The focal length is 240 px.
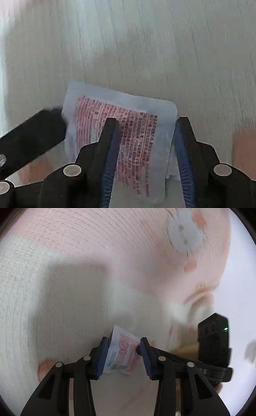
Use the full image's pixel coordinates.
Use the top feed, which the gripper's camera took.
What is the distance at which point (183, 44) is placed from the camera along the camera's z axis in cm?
14.8

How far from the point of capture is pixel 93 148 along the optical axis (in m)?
0.102

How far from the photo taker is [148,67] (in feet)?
0.534

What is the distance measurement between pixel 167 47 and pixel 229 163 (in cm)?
8.4

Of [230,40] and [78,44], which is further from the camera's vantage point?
[78,44]

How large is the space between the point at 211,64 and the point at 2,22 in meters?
0.215

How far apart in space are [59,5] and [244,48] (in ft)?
0.499

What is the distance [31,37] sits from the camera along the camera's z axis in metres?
0.209

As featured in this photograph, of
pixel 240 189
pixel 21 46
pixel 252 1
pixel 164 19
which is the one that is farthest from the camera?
pixel 21 46

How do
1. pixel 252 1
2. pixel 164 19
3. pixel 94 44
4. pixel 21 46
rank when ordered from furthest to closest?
pixel 21 46 → pixel 94 44 → pixel 164 19 → pixel 252 1

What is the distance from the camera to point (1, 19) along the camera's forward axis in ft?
0.735

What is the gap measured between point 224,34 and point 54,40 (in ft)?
0.459

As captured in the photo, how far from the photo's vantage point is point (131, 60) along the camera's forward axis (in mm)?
169

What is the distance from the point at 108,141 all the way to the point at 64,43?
0.120 m

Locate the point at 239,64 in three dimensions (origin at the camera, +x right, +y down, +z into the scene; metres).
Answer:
(0.065, -0.021, 0.128)

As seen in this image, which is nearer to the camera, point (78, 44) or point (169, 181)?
point (169, 181)

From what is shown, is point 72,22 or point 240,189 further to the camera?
point 72,22

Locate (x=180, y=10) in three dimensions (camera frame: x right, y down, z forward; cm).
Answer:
(3.4, -6.0, 14.5)

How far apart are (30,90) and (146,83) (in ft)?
0.395

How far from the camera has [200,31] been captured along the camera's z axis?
14.0 cm

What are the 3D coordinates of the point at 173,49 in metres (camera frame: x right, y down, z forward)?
(0.030, -0.035, 0.152)

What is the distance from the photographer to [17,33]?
0.714 feet

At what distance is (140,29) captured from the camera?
6.37 inches
